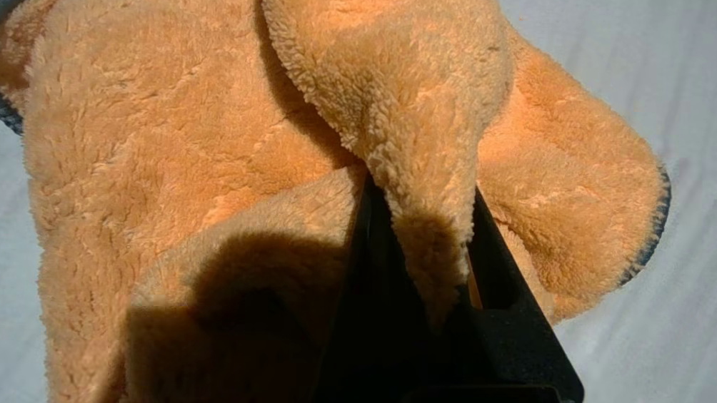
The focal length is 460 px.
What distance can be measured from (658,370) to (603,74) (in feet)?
0.331

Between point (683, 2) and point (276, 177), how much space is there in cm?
17.3

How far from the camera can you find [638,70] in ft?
0.530

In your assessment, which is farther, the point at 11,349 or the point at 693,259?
the point at 693,259

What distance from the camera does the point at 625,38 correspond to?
0.164 metres

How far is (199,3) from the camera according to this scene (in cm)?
12.9

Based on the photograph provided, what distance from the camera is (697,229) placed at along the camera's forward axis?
151 millimetres

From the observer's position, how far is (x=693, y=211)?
0.152 m

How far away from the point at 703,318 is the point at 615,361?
36 mm

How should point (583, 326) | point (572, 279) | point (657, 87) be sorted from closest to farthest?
point (572, 279) < point (583, 326) < point (657, 87)

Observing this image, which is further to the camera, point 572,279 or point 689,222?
point 689,222

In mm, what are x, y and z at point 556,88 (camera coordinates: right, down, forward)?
(59, -33, 132)

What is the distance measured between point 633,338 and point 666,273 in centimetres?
2.5

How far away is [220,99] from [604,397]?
0.142 metres

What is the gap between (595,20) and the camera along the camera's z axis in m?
0.164

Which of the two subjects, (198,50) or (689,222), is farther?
(689,222)

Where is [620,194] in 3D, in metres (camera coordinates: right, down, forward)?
(0.070, -0.002, 0.119)

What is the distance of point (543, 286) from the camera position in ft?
0.383

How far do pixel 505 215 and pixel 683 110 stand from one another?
0.325ft

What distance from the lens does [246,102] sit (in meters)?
0.128

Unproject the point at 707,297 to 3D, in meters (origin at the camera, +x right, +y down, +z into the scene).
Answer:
(0.116, 0.032, 0.147)

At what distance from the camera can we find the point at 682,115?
0.160 metres

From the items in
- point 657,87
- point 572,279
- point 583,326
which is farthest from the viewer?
point 657,87
